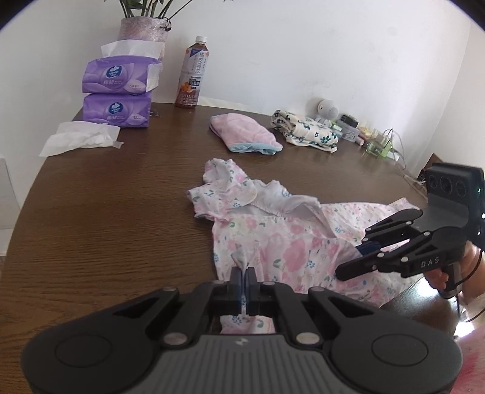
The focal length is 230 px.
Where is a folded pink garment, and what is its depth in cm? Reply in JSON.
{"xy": [244, 133], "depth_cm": 41.4}
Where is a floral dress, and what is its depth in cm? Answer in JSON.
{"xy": [282, 242], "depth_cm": 22.7}
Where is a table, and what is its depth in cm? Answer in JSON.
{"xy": [121, 218], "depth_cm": 21.6}
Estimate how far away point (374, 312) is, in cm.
6.6
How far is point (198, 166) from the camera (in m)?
0.333
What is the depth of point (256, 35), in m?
0.516
